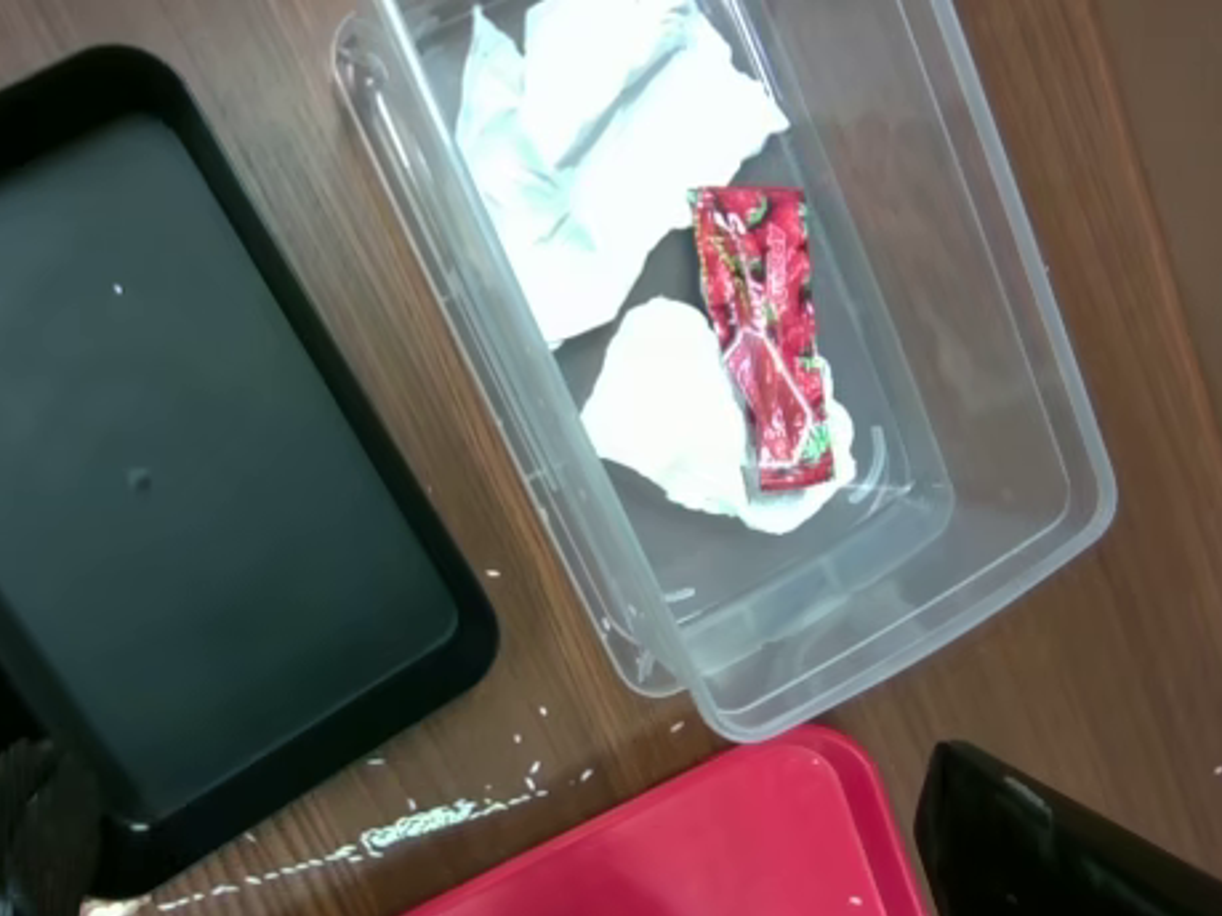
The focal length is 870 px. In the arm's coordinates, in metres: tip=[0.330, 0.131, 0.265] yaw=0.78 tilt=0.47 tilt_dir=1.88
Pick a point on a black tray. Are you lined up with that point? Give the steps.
Black tray: pixel (1, 342)
Going straight down, the gripper lands at: (358, 535)
Error right in the picture ≈ -0.137 m
Error up in the picture ≈ 0.076 m
Picture right, in the arm's axes = (cos(yaw), sin(yaw)) = (cos(0.78), sin(0.78)) = (0.711, 0.703)
Picture up, in the arm's axes = (-sin(yaw), cos(yaw)) = (-0.703, 0.711)
Move = error right · picture right + error up · picture up = -0.137 · (0.711, 0.703) + 0.076 · (-0.703, 0.711) = (-0.151, -0.042) m
Goal = tip + move = (0.330, 0.131) + (-0.151, -0.042) = (0.179, 0.089) m
Distance to move = √((-0.151)² + (-0.042)²) = 0.157 m
Lined up (within 0.02 m)? 0.157 ≥ 0.02, so no
